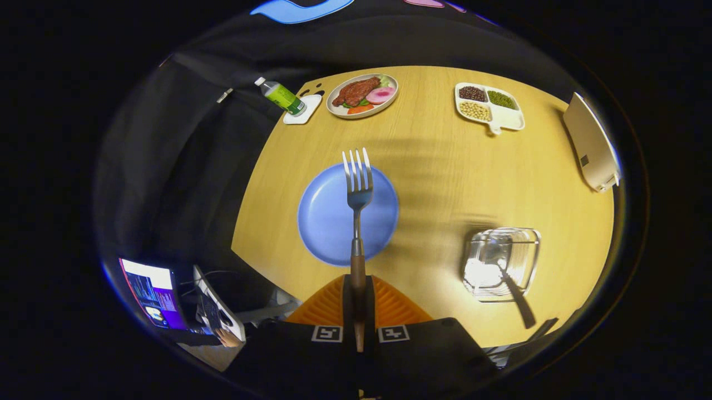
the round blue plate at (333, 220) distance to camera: 34.2 cm
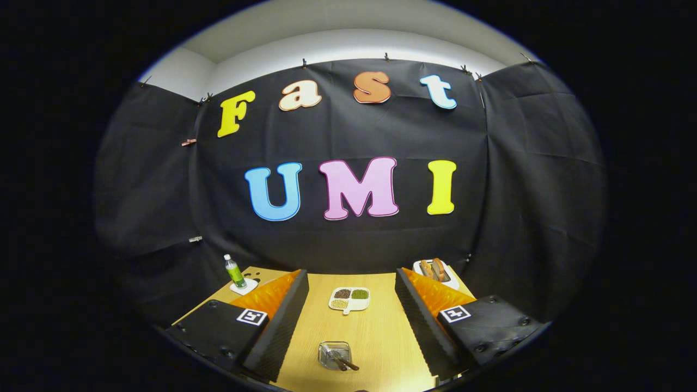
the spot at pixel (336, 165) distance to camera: 82.9 cm
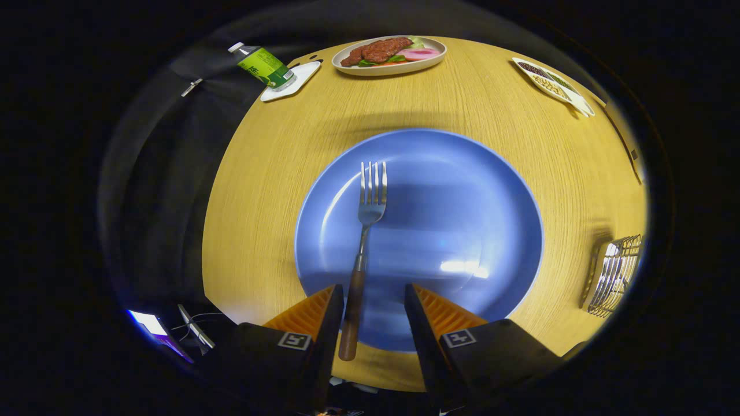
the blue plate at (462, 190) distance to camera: 14.3 cm
